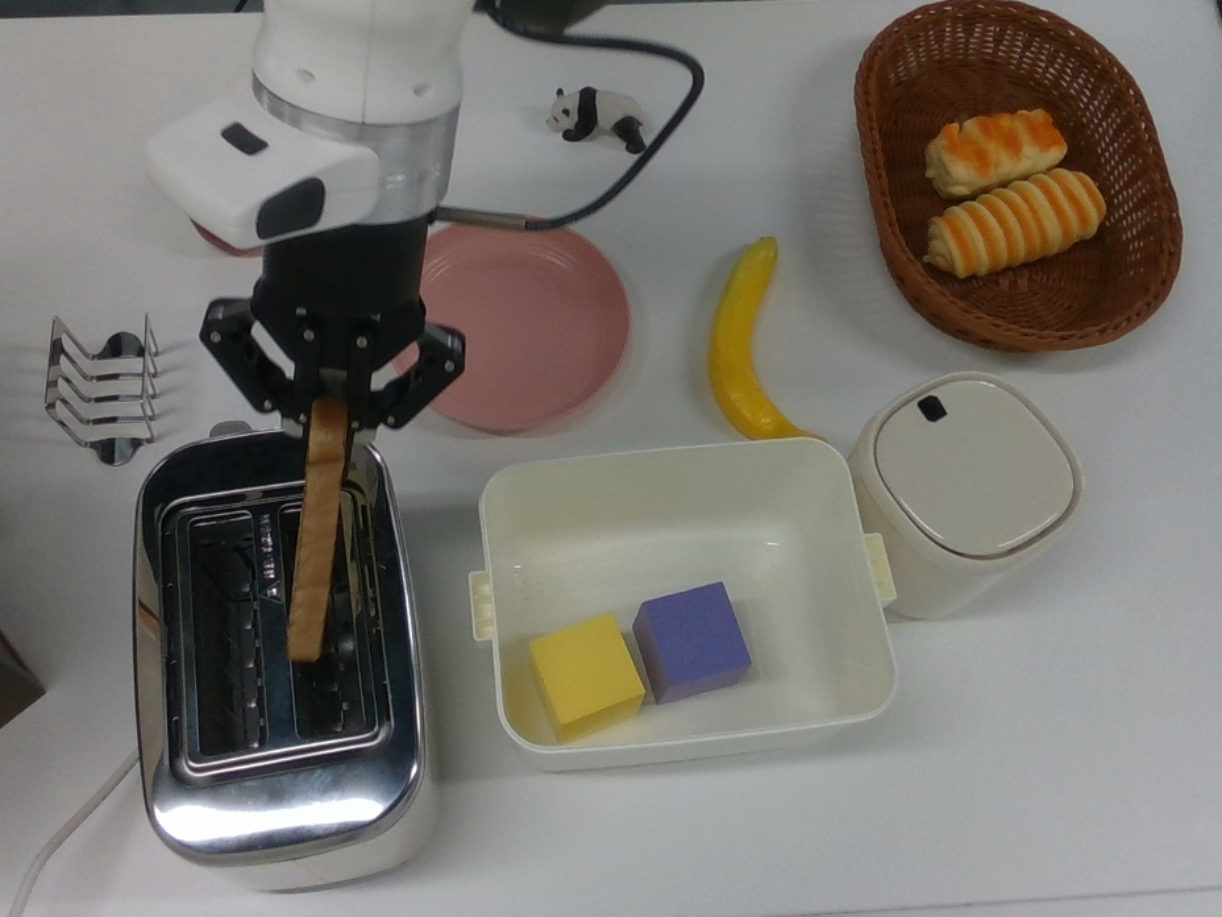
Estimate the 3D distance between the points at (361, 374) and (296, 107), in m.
0.15
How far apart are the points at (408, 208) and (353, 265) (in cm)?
3.8
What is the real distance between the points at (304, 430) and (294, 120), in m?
0.19
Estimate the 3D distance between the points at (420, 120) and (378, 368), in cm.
15.1
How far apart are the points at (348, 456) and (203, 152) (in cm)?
20.8
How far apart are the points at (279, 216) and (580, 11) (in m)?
0.18
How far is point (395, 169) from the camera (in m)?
0.48
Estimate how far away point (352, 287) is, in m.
0.52
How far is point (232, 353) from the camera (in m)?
0.58
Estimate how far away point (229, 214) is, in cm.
44.8
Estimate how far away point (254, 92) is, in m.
0.48
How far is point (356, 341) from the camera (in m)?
0.57
